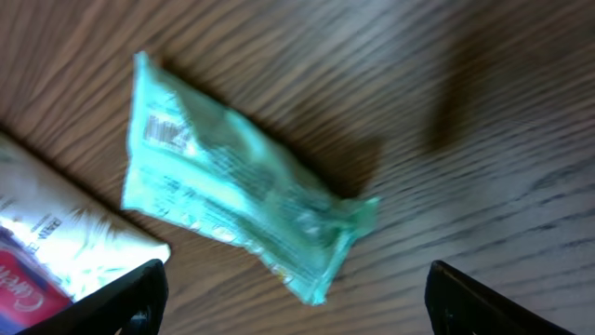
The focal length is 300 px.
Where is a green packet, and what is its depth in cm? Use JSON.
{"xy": [218, 180], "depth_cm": 13.0}
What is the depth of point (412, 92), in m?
0.116
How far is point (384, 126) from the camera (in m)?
0.125
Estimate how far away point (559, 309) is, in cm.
13.3
